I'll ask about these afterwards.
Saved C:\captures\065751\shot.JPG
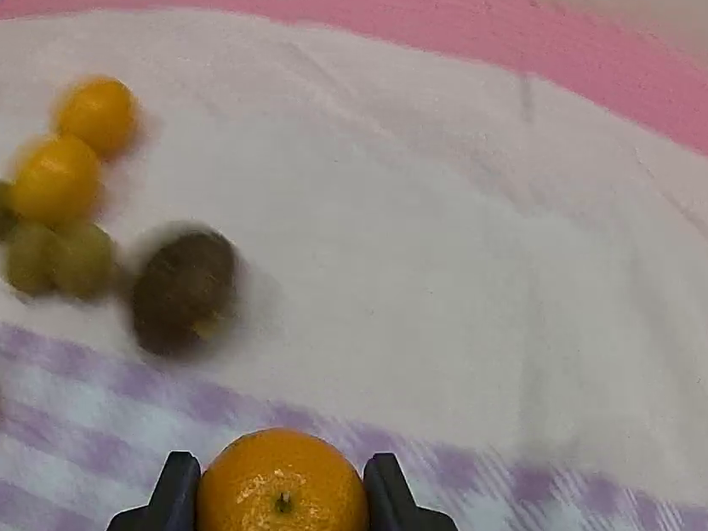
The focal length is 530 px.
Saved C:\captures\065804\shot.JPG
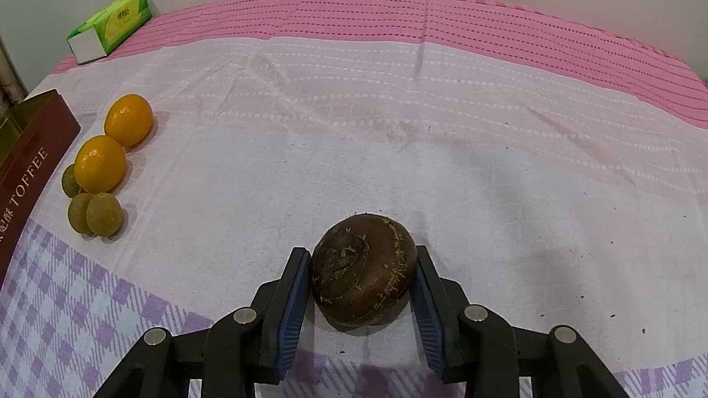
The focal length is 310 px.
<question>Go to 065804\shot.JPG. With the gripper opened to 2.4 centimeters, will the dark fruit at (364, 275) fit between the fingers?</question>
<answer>No.</answer>
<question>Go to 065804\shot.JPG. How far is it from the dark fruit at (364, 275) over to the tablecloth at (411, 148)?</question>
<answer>About 9.0 centimeters.</answer>
